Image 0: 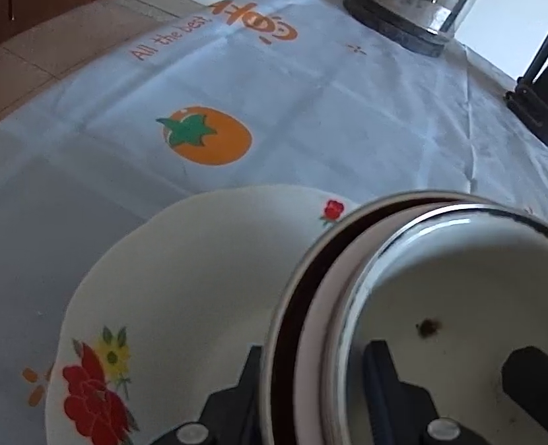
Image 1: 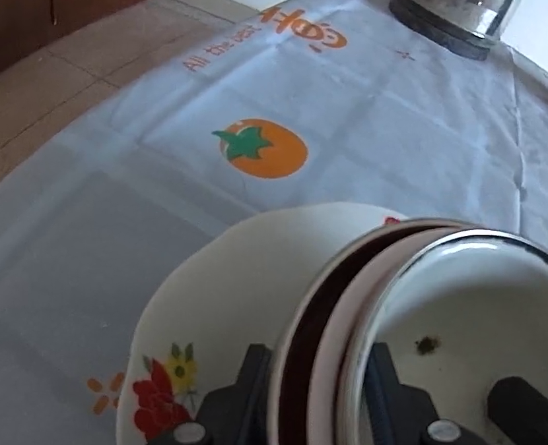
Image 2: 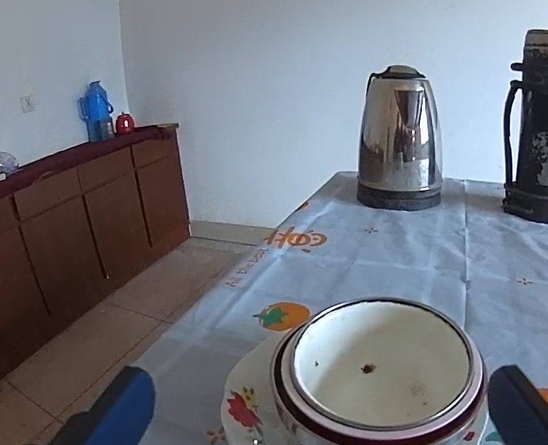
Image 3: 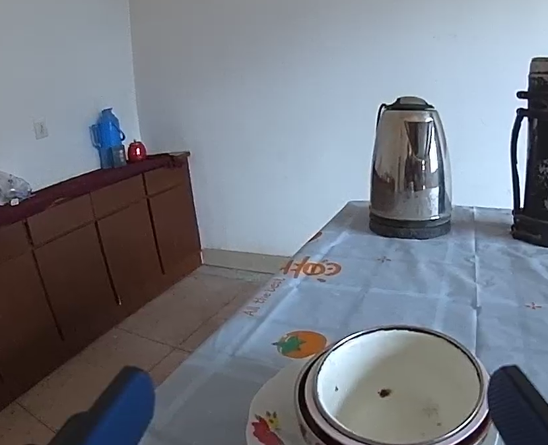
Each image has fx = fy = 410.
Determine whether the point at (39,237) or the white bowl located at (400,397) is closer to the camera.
the white bowl located at (400,397)
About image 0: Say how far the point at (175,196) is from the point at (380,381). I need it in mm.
143 mm
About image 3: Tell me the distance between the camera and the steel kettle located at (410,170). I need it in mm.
672 mm
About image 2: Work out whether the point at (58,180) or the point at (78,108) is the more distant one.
the point at (78,108)
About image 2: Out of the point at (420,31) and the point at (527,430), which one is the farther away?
the point at (420,31)
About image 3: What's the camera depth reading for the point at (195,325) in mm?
2044 mm
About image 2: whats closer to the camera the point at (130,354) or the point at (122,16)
the point at (130,354)
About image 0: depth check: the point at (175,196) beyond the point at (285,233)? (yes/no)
yes
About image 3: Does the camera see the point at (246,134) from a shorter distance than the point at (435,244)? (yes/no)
no
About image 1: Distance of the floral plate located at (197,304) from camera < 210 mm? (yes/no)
yes
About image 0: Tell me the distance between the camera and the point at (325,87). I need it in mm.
321 mm
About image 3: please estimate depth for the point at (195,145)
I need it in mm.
2536 mm
